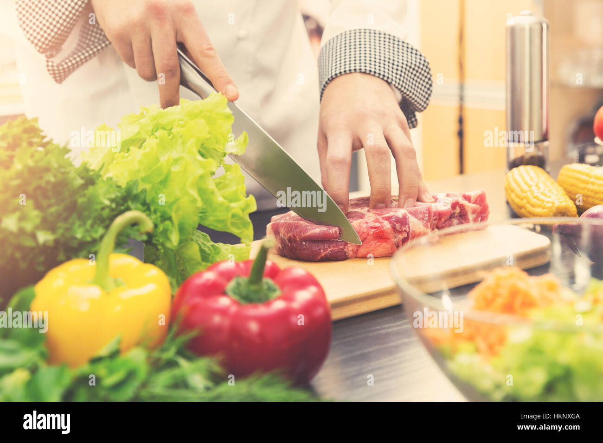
<question>Out of the stainless steel canister at (x=527, y=90) and the green lettuce at (x=182, y=182), which is closer in?</question>
<answer>green lettuce</answer>
<question>Who's farther from the camera here, the kitchen knife at (x=272, y=162) or the yellow bell pepper at (x=104, y=300)?</question>
<answer>kitchen knife</answer>
<question>Between the raw meat at (x=374, y=226) and the red bell pepper at (x=257, y=316), what's closest to the camera?</question>
<answer>red bell pepper</answer>
<question>Distance between the green lettuce at (x=182, y=182) and the kitchen knife at (x=272, y=162) please
(in millimeters) Number only.</question>
<answer>121</answer>
<question>Going by depth from the camera, is the point at (x=134, y=202) the nearer one relative to the point at (x=291, y=67)? Reply YES or NO.</question>
<answer>YES</answer>
<question>Tell me how far into the scene the point at (x=184, y=14) sits, measured from the camera. (in millimeters) Number only.</question>
<answer>795</answer>
<question>depth of the point at (x=274, y=100)
(in millimeters) Number only.</question>
<answer>1093</answer>
